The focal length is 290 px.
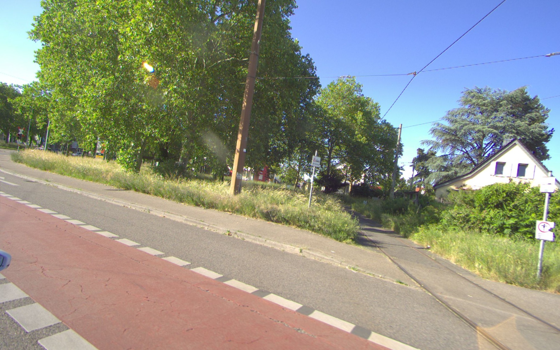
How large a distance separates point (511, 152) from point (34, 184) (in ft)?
119

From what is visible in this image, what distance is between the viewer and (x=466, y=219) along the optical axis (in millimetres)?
11330

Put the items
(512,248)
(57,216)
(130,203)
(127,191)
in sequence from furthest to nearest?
(127,191) → (130,203) → (512,248) → (57,216)

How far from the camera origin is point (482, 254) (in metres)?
7.53

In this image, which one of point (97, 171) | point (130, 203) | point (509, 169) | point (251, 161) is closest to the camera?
point (130, 203)

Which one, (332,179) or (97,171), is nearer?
(97,171)

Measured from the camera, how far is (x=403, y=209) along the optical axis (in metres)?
17.2

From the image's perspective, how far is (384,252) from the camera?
8604 millimetres

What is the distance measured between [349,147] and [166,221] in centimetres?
3519

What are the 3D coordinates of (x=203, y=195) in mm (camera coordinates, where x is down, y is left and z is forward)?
(512, 3201, 11859)

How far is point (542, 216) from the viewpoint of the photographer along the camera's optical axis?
10263 millimetres

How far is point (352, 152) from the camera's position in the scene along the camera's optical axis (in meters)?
39.9

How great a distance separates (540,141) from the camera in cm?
3515

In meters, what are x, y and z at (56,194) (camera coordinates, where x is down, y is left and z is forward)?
(0.42, 8.67, 11.09)

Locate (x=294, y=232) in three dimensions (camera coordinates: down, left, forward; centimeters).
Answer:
(145, -41, 880)

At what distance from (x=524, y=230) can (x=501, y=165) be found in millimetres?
22298

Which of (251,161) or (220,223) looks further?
(251,161)

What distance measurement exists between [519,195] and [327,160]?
4341 cm

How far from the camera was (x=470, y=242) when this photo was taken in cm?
868

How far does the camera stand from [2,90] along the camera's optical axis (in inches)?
2963

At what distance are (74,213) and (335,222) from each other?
7.42m

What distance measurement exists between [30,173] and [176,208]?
13.3m

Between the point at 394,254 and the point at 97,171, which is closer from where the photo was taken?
the point at 394,254
